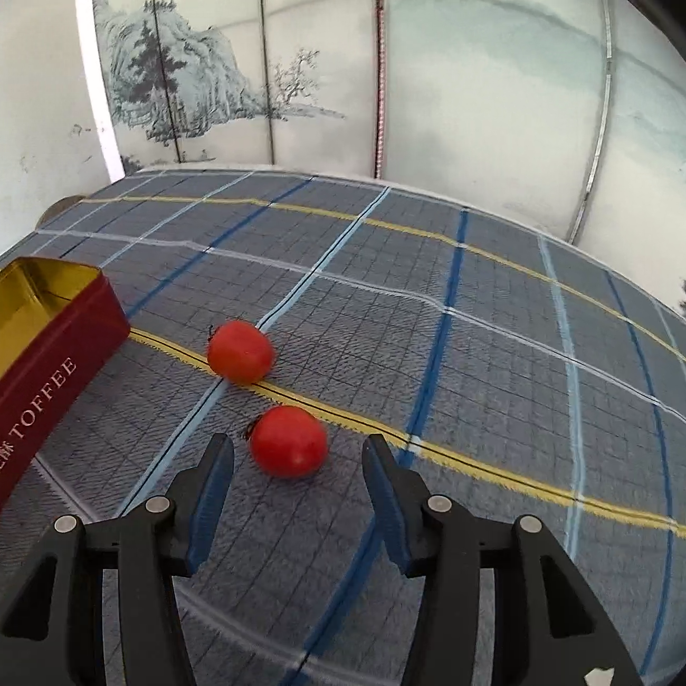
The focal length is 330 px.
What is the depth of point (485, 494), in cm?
12.4
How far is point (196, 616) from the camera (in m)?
0.096
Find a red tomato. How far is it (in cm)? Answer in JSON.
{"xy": [288, 446], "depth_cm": 12.5}
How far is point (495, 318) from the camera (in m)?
0.202
